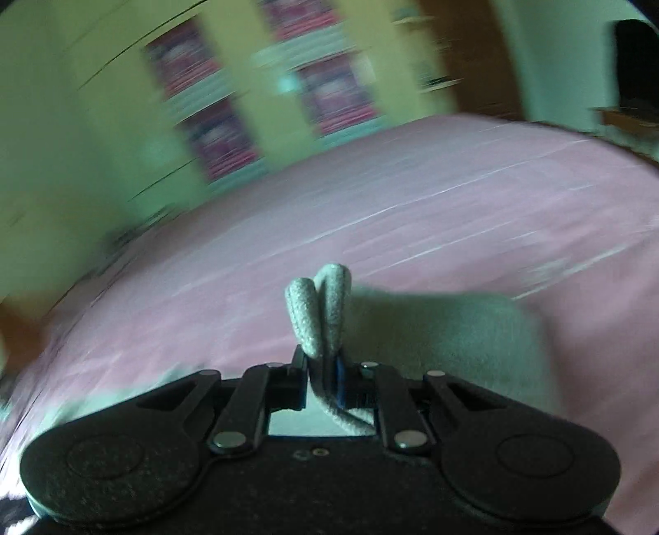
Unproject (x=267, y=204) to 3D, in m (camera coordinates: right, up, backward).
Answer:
(-0.167, 0.216, -0.836)

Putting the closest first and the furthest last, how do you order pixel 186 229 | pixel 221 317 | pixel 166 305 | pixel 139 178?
1. pixel 221 317
2. pixel 166 305
3. pixel 186 229
4. pixel 139 178

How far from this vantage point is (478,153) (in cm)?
59.0

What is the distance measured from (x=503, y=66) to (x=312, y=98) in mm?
1701

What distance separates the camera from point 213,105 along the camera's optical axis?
4.913 ft

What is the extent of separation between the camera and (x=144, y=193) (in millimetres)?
1687

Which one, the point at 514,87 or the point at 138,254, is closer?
the point at 138,254

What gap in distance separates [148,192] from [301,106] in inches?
43.09

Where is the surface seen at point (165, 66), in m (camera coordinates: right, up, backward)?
(-0.949, 1.255, -1.297)

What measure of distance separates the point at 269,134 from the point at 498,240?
5.360 ft

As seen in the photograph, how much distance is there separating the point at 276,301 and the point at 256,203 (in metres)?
0.554

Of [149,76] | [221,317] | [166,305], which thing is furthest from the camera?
[149,76]

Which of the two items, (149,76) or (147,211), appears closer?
(149,76)

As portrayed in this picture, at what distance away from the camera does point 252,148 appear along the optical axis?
1681mm

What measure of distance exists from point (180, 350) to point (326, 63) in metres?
1.719

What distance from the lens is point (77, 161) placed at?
1.228 m

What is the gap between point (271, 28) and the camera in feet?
4.234

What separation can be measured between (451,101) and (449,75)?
8.54 inches

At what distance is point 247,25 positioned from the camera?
4.128ft

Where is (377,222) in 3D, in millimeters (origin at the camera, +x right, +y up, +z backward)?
(82, 97, -502)

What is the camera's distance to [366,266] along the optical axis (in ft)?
1.351

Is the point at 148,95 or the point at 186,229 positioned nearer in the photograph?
the point at 186,229

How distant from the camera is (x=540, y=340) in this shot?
0.213 m
